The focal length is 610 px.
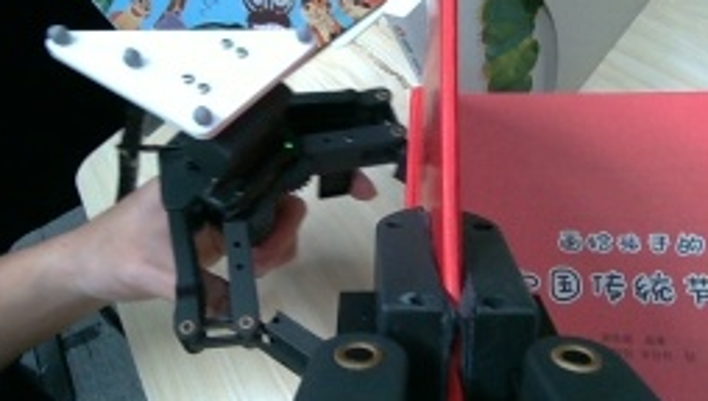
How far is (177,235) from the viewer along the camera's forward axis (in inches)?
9.78

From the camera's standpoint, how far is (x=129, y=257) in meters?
0.302

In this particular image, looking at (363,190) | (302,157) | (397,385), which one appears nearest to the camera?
(397,385)

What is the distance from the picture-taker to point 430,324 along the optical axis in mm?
76

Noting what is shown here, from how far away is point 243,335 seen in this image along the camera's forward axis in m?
0.230

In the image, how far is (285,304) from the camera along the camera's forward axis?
0.373 meters

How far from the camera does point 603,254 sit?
0.217 m

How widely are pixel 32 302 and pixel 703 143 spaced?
13.06 inches

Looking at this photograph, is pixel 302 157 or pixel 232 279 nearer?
pixel 232 279

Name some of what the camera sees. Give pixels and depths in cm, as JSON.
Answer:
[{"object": "page beneath", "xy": [675, 265], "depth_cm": 21.3}]

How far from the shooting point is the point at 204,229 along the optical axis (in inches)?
10.49

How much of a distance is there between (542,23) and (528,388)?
299 millimetres

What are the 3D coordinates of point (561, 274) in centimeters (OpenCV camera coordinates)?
(7.5, 2.7, 21.7)

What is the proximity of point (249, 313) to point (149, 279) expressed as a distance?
3.71 inches

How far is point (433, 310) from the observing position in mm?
75

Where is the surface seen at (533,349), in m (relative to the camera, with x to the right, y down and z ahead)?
(0.021, 0.017, 0.070)

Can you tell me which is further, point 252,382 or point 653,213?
point 252,382

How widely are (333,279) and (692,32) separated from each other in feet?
0.857
